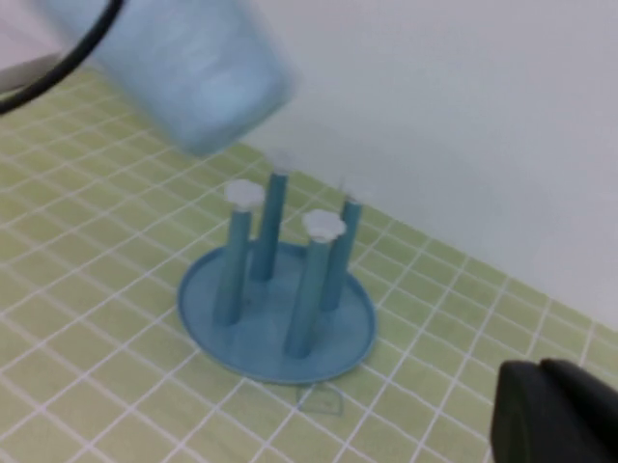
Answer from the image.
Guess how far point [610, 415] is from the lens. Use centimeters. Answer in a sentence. The distance between the lens and point [610, 415] is 9.2 cm.
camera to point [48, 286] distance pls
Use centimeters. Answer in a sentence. Looking through the camera, point [48, 286] is about 53.3 cm away.
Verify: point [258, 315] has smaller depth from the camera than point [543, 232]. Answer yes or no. Yes.
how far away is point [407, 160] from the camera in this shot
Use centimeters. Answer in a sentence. The z-distance from the camera to point [407, 160] is 69.3 cm.
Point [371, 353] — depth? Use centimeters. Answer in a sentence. The distance between the lens and point [371, 353] is 54.9 cm.
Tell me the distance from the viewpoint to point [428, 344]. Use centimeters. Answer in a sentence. As far as I can tell, point [428, 344] is 57.4 cm from the camera.
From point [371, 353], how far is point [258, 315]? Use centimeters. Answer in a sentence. The actual distance between point [371, 353] and point [258, 315] is close to 11.2 cm.
